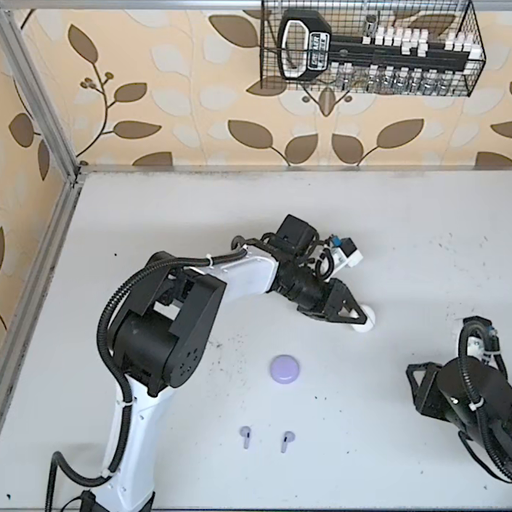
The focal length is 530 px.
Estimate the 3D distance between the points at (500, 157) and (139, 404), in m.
0.988
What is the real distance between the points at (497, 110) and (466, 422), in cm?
73.9
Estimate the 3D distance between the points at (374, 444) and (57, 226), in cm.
81.2
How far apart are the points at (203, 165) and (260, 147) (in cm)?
14.3
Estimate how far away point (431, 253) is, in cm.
108.9
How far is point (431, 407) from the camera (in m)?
0.703
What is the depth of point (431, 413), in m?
0.704
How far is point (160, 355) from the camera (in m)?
0.561
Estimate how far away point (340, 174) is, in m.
1.236
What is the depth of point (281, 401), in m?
0.897
